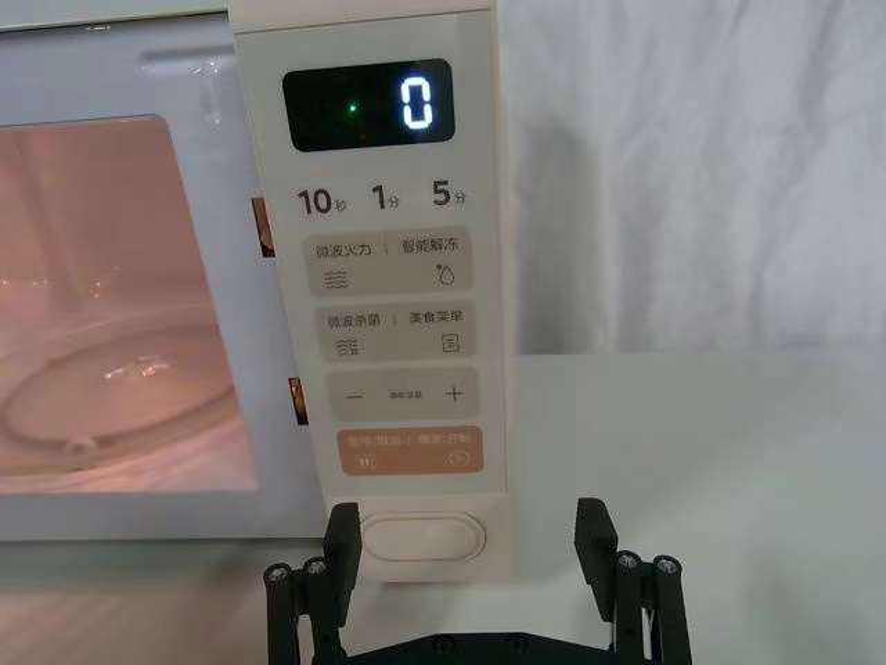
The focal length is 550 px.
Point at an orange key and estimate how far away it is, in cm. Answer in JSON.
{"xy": [411, 448], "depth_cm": 22.1}
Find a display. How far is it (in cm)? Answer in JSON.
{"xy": [368, 105], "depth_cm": 16.9}
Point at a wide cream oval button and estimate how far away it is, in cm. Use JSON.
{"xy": [422, 536], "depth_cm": 24.0}
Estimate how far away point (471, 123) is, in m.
0.170
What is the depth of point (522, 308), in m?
0.554
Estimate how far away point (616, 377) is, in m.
0.444
